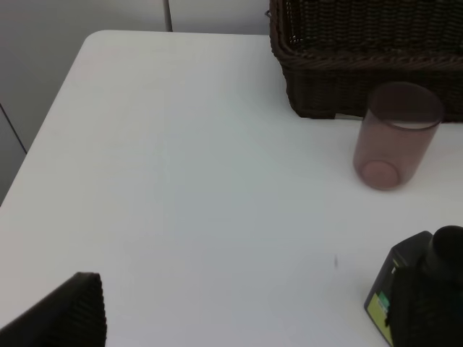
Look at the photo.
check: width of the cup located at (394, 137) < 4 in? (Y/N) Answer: Y
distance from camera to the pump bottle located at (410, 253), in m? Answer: 0.299 m
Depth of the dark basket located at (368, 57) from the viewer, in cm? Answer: 45.0 cm
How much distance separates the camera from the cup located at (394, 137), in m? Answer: 0.394 m
